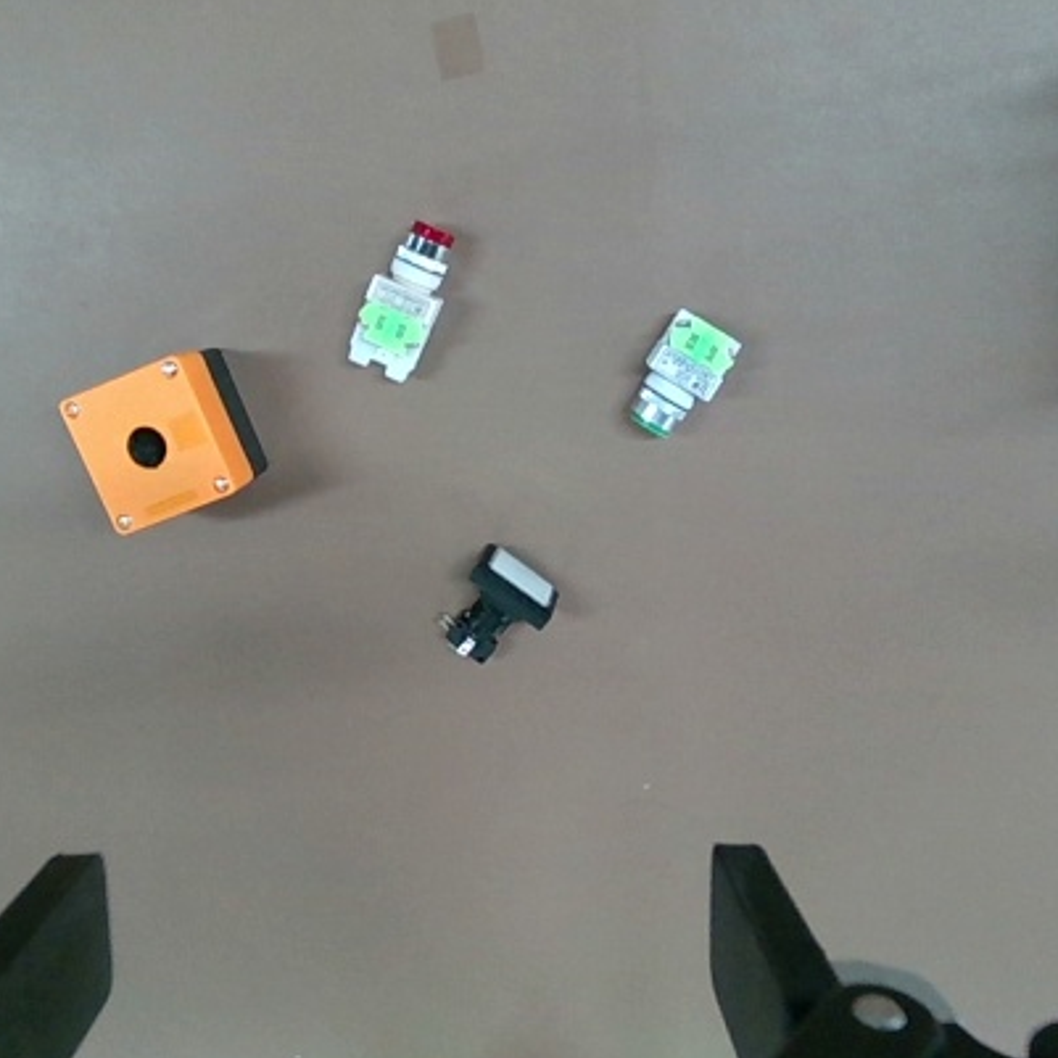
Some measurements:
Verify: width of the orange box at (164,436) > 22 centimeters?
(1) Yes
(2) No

(2) No

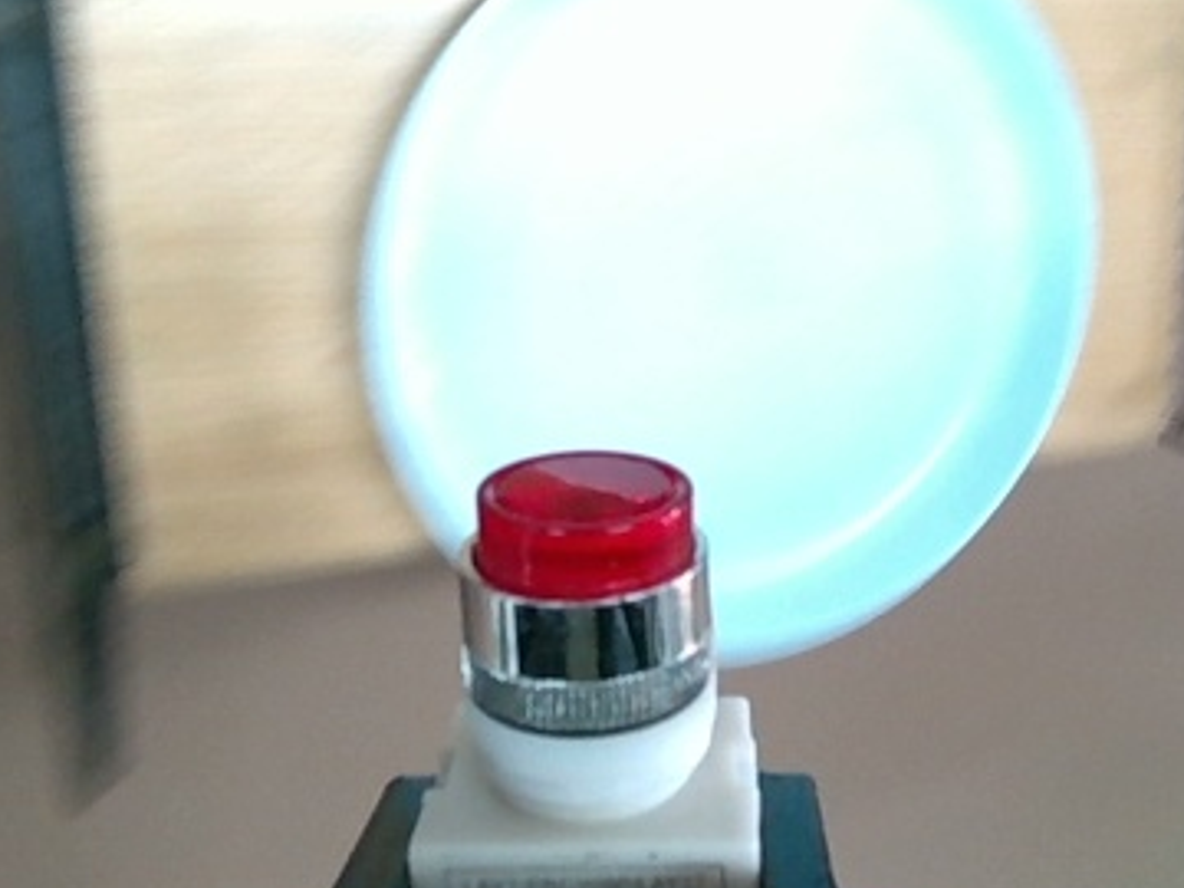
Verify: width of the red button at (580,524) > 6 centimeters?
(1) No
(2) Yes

(1) No

